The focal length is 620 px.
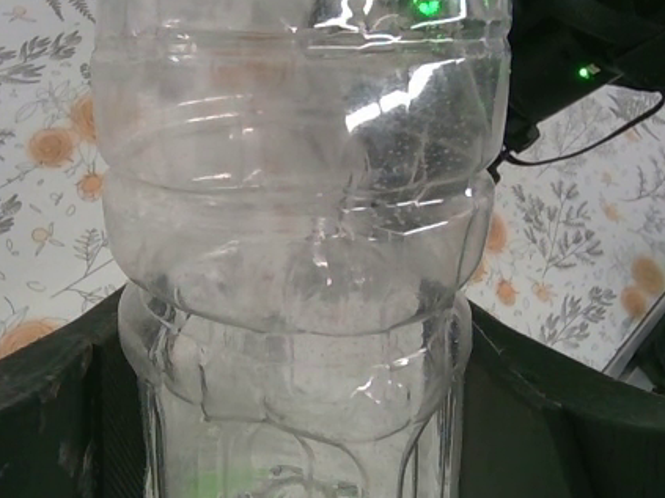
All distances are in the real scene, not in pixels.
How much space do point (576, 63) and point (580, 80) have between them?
0.011 metres

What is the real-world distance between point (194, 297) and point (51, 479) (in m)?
0.030

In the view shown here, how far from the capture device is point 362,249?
0.284 feet

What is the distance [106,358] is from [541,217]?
20.68 inches

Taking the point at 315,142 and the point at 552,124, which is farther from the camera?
the point at 552,124

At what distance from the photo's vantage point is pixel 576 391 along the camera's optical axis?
81 mm

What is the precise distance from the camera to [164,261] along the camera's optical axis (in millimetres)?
85

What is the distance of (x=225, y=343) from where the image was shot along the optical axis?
0.281ft

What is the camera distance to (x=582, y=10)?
0.261 metres

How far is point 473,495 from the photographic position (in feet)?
0.351

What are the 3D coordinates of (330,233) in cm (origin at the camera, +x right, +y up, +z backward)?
(0.0, 0.2, -8.4)

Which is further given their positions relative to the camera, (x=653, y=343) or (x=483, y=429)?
(x=653, y=343)

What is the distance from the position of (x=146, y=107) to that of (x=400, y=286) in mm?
44

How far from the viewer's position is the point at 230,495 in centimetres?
9.3

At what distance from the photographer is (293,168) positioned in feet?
0.264

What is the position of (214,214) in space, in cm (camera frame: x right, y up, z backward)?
(-1.6, 0.5, -8.2)
